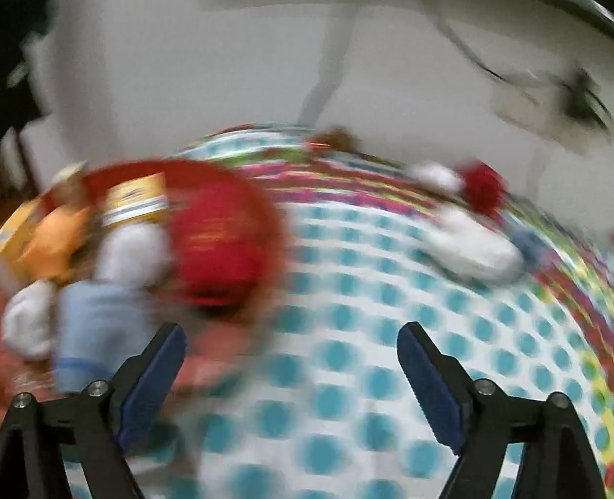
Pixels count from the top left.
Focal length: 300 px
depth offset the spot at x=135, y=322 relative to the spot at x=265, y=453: 2.8 cm
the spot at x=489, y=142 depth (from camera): 36.7 cm
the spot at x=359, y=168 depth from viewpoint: 41.2 cm
